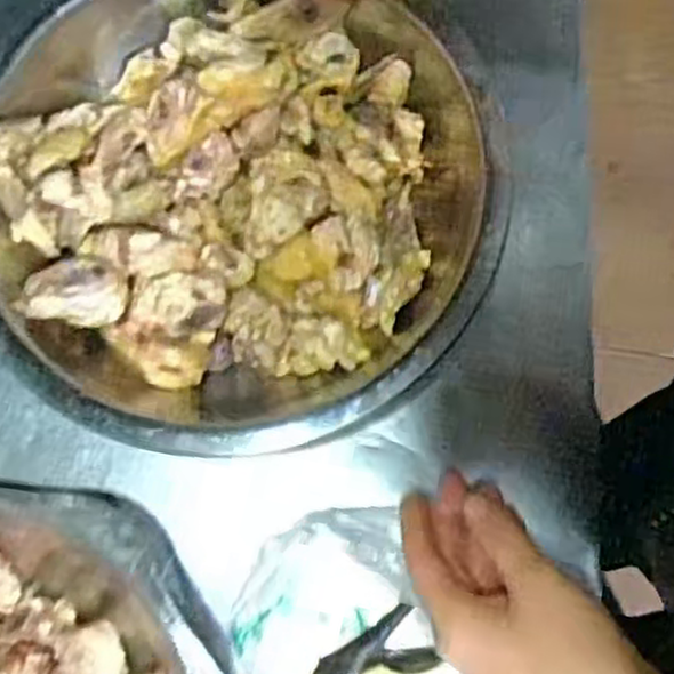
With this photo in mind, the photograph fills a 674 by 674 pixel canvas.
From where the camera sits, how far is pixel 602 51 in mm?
1582

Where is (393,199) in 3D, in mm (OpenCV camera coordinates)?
(38, -91, 575)

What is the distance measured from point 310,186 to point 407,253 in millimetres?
75

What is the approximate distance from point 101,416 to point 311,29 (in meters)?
0.282

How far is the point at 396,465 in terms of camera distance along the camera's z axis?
22.51 inches

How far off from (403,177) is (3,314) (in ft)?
0.863

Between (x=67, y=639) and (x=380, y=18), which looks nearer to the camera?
(x=67, y=639)

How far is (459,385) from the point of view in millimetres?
577

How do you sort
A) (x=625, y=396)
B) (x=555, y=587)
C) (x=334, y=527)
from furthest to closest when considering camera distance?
(x=625, y=396), (x=334, y=527), (x=555, y=587)

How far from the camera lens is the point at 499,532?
40.6 cm

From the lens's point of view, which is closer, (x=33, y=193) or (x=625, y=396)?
(x=33, y=193)

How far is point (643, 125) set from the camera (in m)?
1.580

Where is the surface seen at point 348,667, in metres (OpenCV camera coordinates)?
(0.007, 0.184, 0.501)

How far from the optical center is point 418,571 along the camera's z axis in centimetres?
42.2

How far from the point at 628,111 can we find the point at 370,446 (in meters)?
1.234

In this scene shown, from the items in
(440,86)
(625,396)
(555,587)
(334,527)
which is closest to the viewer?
(555,587)

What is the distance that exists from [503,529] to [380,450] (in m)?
0.173

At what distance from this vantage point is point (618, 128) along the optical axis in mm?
1585

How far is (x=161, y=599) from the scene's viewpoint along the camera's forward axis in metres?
0.497

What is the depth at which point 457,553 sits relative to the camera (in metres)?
0.437

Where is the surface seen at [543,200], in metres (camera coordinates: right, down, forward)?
(0.142, -0.094, 0.593)

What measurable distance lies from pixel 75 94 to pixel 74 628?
370 millimetres
